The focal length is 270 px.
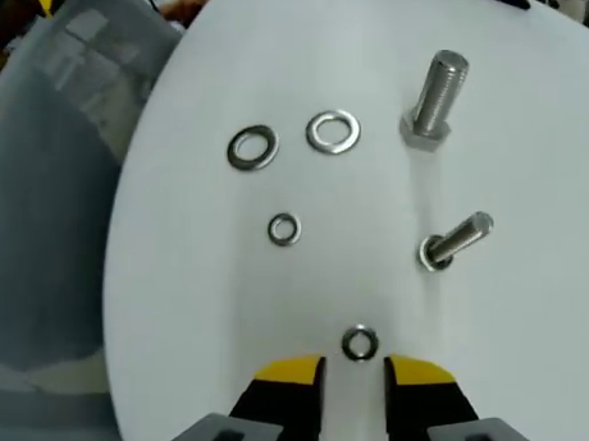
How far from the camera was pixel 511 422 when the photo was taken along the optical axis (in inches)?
3.39

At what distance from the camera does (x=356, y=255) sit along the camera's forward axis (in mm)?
140

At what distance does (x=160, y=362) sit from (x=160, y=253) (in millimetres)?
69

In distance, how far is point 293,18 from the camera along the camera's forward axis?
0.233m

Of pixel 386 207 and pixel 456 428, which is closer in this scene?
pixel 456 428

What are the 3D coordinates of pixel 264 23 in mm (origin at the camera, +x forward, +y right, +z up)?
(238, -43, 213)

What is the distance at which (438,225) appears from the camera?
0.448ft

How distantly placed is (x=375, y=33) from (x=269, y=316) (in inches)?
9.92

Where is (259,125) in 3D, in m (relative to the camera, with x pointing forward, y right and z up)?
(0.180, -0.026, 0.065)

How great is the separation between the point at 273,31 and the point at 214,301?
251 mm

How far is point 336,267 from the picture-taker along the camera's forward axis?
0.140 meters

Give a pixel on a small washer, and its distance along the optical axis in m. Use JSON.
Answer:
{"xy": [361, 341], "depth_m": 0.124}

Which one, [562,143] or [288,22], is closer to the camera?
[562,143]

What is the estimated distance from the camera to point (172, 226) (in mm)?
168

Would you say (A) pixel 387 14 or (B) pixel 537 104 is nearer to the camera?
(B) pixel 537 104

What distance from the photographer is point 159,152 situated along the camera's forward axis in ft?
0.636

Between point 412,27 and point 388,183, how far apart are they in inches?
7.58

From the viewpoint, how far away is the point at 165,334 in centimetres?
14.5

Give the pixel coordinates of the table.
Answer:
(566, 120)
